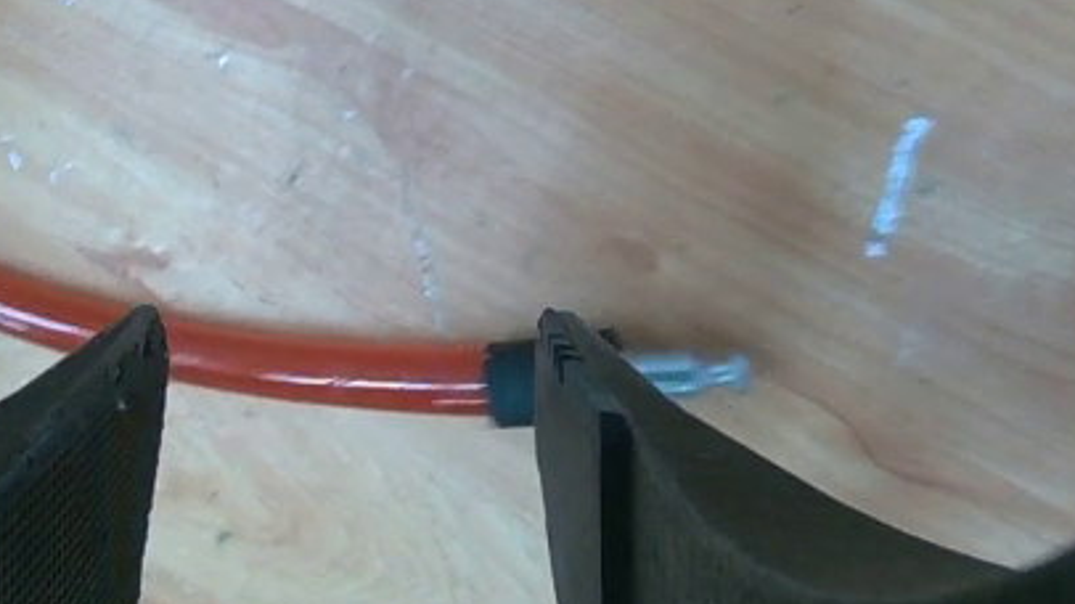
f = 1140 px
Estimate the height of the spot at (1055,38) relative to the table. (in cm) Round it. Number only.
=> 0
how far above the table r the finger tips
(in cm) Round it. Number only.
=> 8
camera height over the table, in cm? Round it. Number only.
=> 22
